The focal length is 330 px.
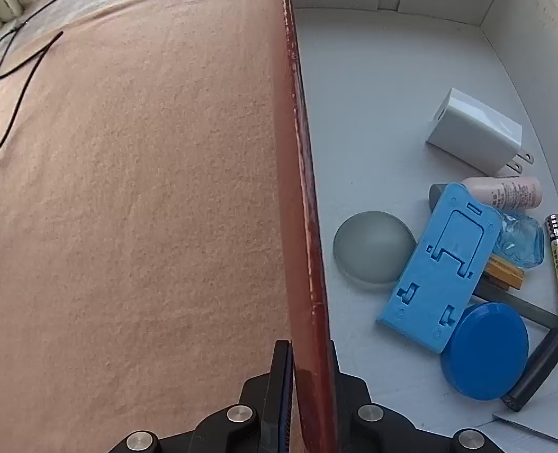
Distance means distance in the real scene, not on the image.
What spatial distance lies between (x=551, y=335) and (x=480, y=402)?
0.06 m

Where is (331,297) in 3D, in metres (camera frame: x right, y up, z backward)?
(0.025, -0.033, -0.149)

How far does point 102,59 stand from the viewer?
0.21 m

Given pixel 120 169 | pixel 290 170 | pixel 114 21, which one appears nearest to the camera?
pixel 290 170

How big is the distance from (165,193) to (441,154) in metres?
0.16

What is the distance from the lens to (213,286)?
0.504 feet

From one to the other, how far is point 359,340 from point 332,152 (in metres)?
0.10

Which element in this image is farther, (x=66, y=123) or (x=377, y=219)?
(x=66, y=123)

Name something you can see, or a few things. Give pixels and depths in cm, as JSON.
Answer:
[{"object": "peach blanket", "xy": [114, 189], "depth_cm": 17.4}]

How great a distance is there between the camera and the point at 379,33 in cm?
20.7

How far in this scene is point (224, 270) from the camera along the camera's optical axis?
156 millimetres

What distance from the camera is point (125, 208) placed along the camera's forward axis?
6.67 inches

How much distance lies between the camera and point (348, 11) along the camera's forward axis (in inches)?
8.52

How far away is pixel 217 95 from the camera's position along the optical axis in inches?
7.51

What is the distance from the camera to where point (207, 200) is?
168 millimetres

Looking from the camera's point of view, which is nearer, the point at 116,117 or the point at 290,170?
the point at 290,170

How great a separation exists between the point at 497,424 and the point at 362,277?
11.4 centimetres

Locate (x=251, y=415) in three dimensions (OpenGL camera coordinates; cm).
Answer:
(-0.8, -4.7, -7.1)
